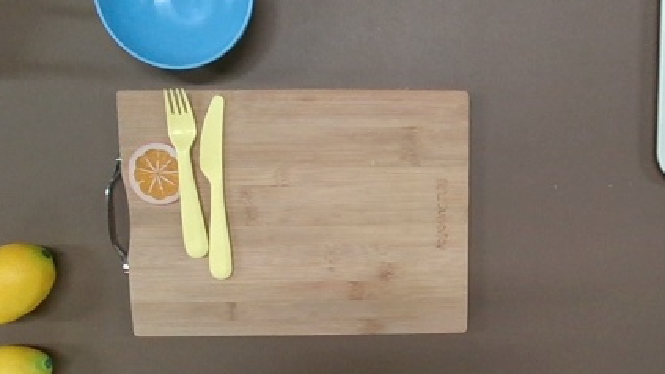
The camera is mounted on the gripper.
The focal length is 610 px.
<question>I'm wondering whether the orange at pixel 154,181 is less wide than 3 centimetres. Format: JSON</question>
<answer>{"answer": false}</answer>
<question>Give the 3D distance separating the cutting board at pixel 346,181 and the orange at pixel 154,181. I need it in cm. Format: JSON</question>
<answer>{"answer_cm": 18.0}</answer>
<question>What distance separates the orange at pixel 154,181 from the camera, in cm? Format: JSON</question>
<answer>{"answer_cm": 57.1}</answer>
